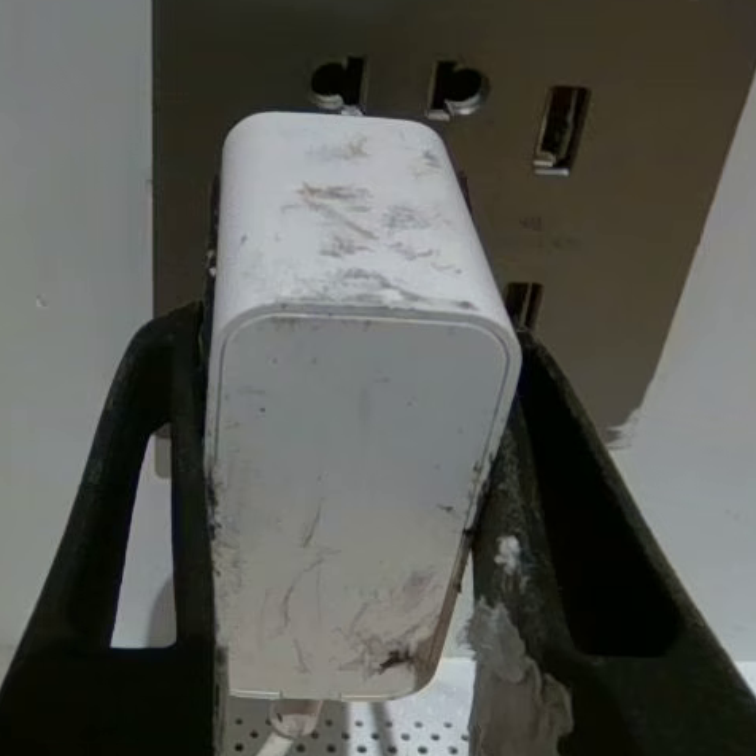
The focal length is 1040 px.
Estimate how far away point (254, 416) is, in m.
0.101
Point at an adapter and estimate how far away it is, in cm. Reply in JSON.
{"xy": [350, 408], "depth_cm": 10.0}
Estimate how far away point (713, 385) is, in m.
0.204
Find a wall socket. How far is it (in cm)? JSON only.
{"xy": [591, 38], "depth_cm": 15.3}
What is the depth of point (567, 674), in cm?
8.0
